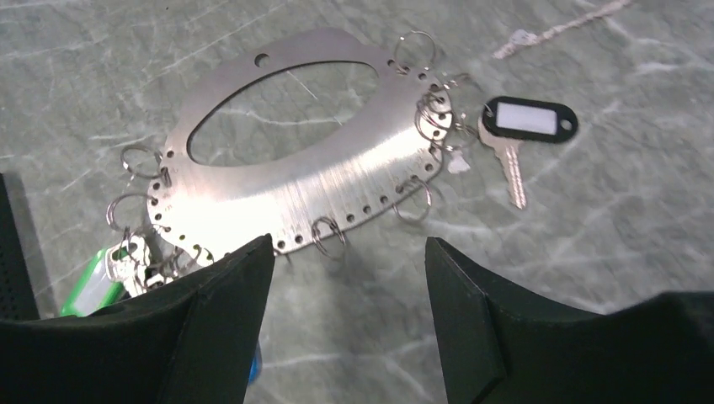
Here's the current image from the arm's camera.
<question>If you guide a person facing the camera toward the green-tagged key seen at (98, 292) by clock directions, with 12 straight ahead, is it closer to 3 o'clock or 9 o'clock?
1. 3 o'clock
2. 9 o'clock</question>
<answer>1.</answer>
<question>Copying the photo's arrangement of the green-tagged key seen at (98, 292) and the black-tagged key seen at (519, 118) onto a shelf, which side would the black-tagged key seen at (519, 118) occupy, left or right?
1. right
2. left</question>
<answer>1.</answer>
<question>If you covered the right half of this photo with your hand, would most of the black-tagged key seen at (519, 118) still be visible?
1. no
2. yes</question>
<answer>1.</answer>
